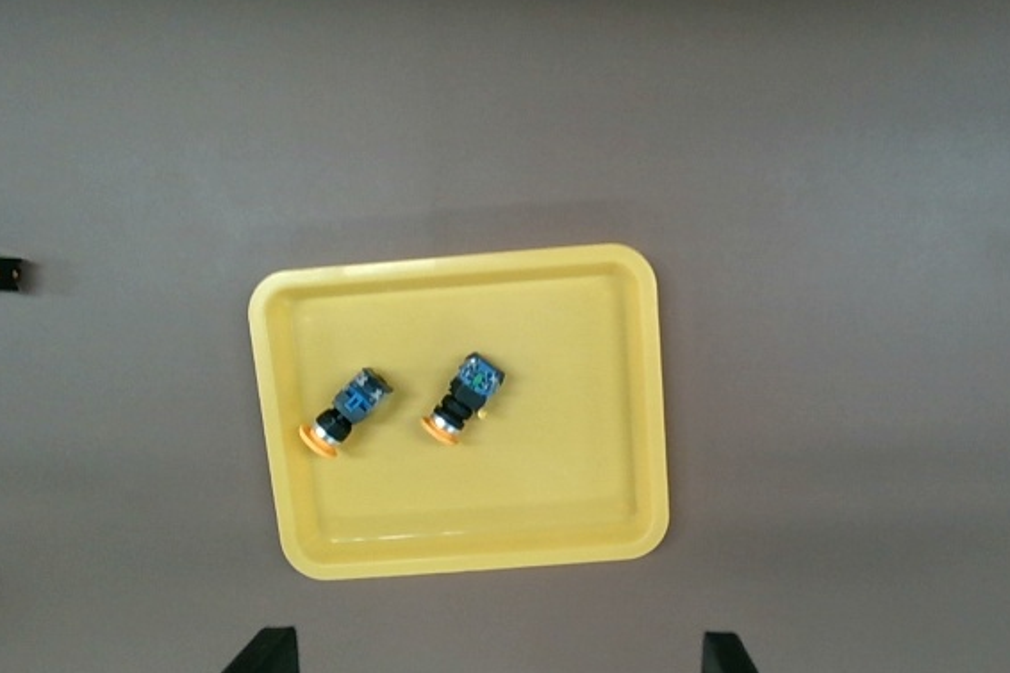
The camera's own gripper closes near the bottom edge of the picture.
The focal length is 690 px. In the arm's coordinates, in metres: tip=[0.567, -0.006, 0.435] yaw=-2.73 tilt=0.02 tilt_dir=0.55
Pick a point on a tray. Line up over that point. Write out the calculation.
Tray: pixel (568, 486)
Where the gripper would land: (548, 405)
Error right in the picture ≈ 0.017 m
Error up in the picture ≈ -0.072 m
Picture right, in the arm's axes = (cos(yaw), sin(yaw)) = (cos(-2.73), sin(-2.73)) = (-0.916, -0.400)
Picture up, in the arm's axes = (-sin(yaw), cos(yaw)) = (0.400, -0.916)
Move = error right · picture right + error up · picture up = 0.017 · (-0.916, -0.400) + (-0.072) · (0.400, -0.916) = (-0.044, 0.059) m
Target = tip + move = (0.567, -0.006) + (-0.044, 0.059) = (0.523, 0.053) m
Length of the move = √((-0.044)² + 0.059²) = 0.074 m
Lined up before the move (within 0.02 m)? 0.074 ≥ 0.02, so no
